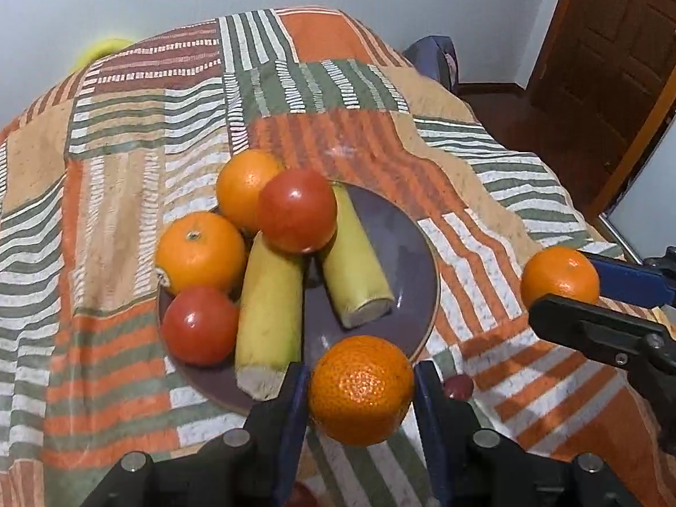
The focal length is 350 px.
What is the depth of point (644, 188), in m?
0.921
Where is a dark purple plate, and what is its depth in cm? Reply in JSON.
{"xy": [409, 256], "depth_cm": 24.7}
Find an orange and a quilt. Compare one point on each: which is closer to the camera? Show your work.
Orange: at (361, 390), depth ≈ 10.2 cm
Quilt: at (122, 188), depth ≈ 27.4 cm
Comparison: 10.2 < 27.4
Closer to the camera: orange
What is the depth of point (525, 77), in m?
1.750
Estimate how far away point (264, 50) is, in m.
0.403
